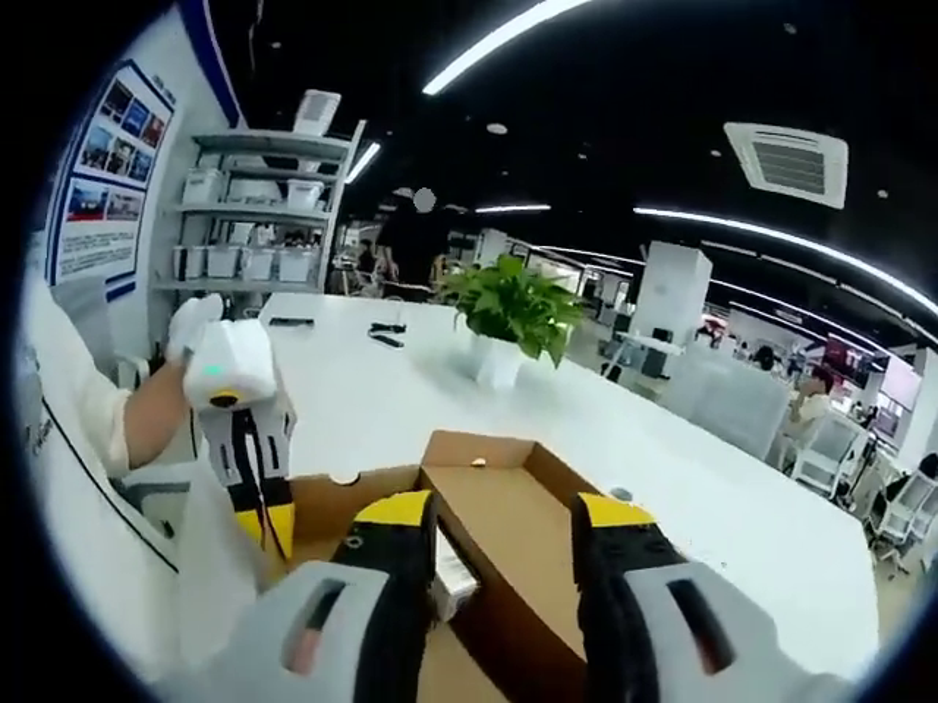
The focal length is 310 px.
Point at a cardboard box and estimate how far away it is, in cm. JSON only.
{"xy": [503, 511], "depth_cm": 26.0}
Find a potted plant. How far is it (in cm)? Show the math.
Pixel: (519, 314)
Opposite edges: (495, 265), (536, 359)
Apparent size = sqrt((536 - 495)^2 + (359 - 265)^2) = 103 px
Real size ≈ 24.2 cm
Distance from the camera = focal length * real size / apparent size = 310 * 24.2 / 103 = 72.8 cm
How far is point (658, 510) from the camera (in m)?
0.406
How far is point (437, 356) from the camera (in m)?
0.927
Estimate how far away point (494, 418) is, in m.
0.620
